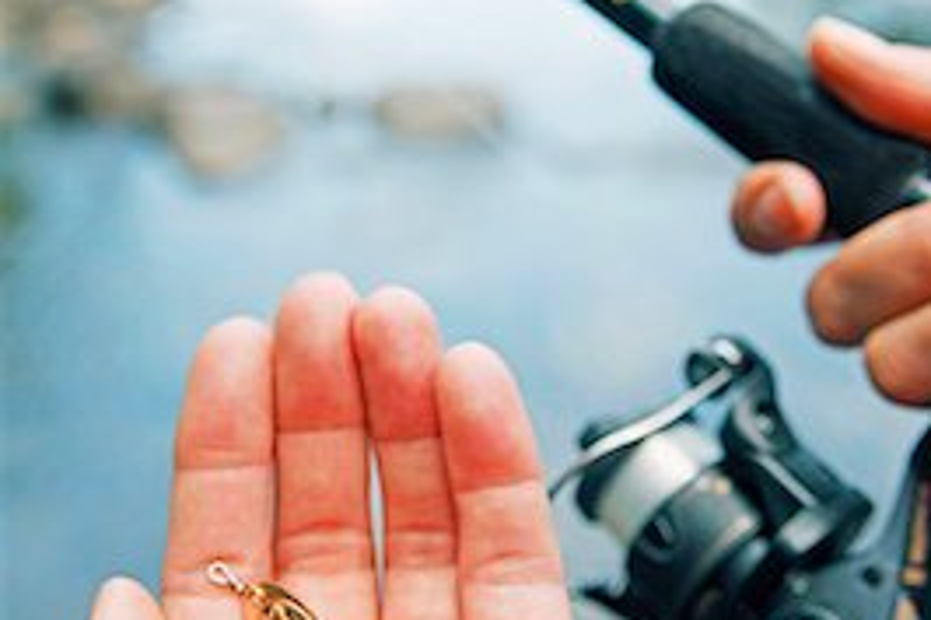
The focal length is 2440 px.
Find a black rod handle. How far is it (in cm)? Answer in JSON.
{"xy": [789, 113], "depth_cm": 58.9}
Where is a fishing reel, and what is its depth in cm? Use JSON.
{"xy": [768, 569], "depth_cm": 54.9}
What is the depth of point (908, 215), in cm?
56.3
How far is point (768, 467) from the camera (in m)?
0.55
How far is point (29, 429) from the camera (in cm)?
76.8
